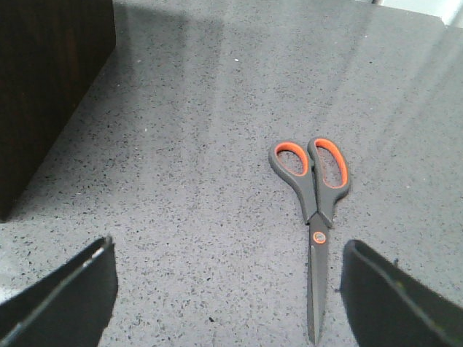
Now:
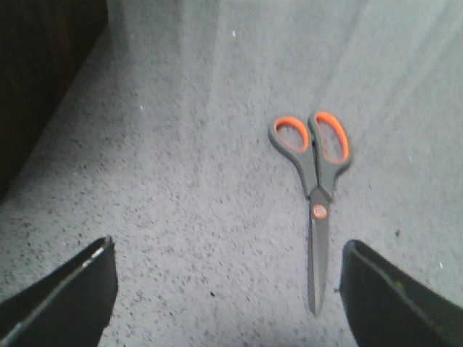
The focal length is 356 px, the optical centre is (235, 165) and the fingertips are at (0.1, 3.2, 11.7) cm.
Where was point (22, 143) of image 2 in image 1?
[30, 162]
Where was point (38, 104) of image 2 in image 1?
[46, 124]
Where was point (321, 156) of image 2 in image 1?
[320, 182]
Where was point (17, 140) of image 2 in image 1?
[25, 159]
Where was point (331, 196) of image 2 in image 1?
[330, 222]
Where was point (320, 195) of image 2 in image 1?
[319, 221]
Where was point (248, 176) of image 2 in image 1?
[248, 200]
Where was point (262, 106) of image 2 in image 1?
[263, 130]
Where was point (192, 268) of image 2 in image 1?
[192, 292]
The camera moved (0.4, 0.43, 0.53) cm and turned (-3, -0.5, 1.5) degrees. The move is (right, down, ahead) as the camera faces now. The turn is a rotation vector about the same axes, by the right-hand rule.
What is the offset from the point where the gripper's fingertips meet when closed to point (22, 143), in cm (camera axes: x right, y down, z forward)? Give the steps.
Same point in image 1: (30, 162)
Lens distortion: small, but the point shifts too little to triangulate reliably
Depth ≈ 27.8 cm
Right of the camera ≈ -16.4 cm
Down from the camera ≈ -1.7 cm
Offset = (right, down, depth) - fingertips = (-16.4, -1.7, 27.8) - (0.1, 3.2, 11.7) = (-16.5, -4.9, 16.1) cm
Is that point where the fingertips would close? no
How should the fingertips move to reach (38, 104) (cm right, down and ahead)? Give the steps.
Same point in image 1: (46, 124)
Lens distortion: small
With the camera's turn undone = (46, 124) rotated by (3, 0.5, -1.5) degrees = (47, 110)
Shift in x = 47 - 38 = 9 px, too small to triangulate
Depth ≈ 29.1 cm
Right of the camera ≈ -15.9 cm
Down from the camera ≈ -4.9 cm
Offset = (right, down, depth) - fingertips = (-15.9, -4.9, 29.1) - (0.1, 3.2, 11.7) = (-16.0, -8.1, 17.4) cm
Is that point where the fingertips would close? no
